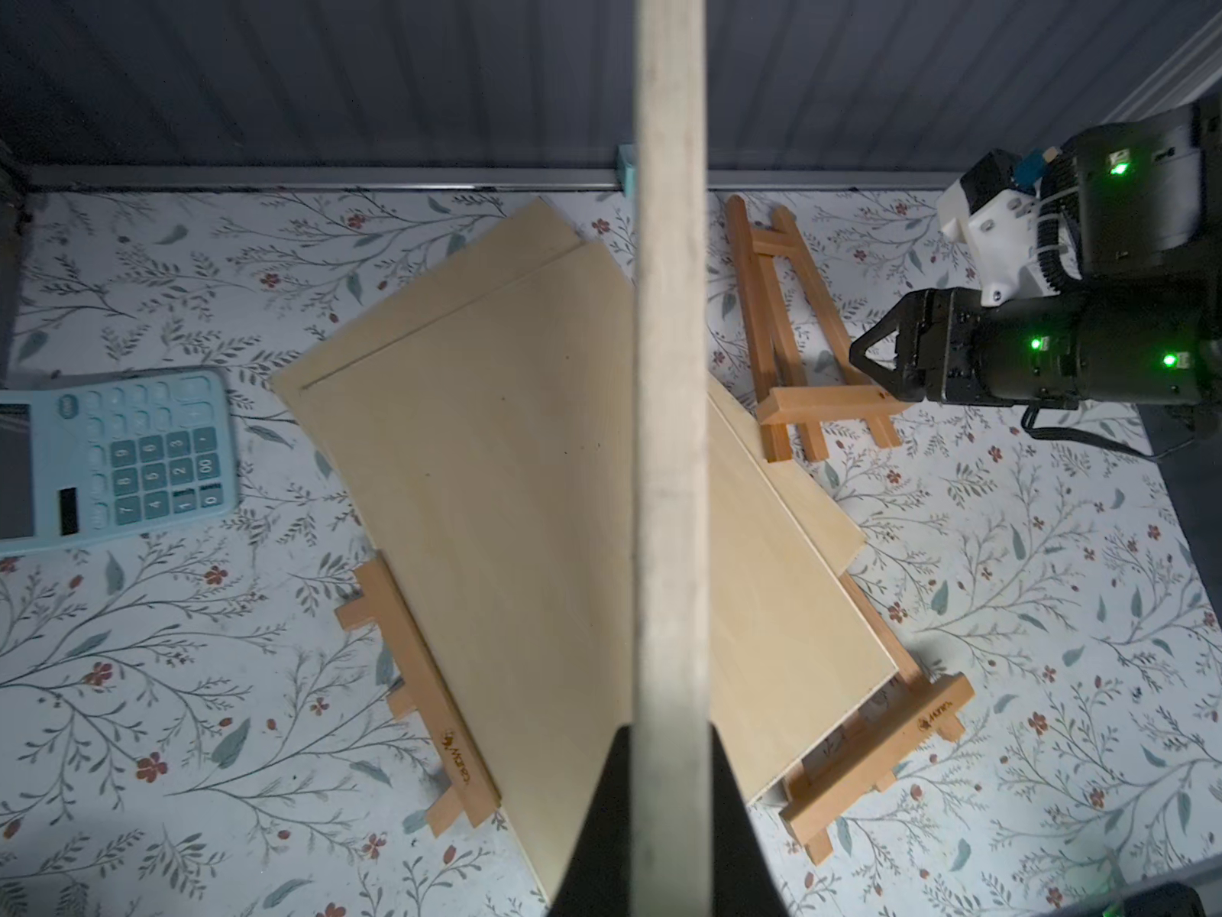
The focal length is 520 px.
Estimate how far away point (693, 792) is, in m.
0.060
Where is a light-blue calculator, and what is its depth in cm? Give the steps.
Pixel: (99, 461)
Endpoints: (88, 383), (105, 540)
Size in pixels = √((105 - 88)² + (540 - 383)²) = 158 px
Physical size ≈ 12.0 cm
Distance = focal length · physical size / size in pixels = 520 · 12.0 / 158 = 39.5 cm
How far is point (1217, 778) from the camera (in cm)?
50.3
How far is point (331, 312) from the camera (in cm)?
47.5
